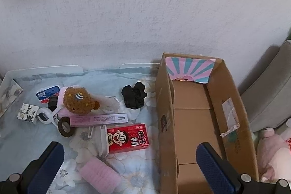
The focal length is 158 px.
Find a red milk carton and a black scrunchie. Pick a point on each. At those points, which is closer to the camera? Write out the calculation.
Red milk carton: at (129, 137), depth ~ 32.0 cm
Black scrunchie: at (134, 93), depth ~ 36.7 cm
Comparison: 32.0 < 36.7
Closer: red milk carton
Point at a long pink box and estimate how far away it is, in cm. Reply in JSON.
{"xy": [98, 120], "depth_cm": 35.4}
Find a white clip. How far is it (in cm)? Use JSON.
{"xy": [45, 116], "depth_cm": 36.1}
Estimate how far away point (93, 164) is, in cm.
30.9
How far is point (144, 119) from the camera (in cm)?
37.5
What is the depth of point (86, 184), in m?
0.29
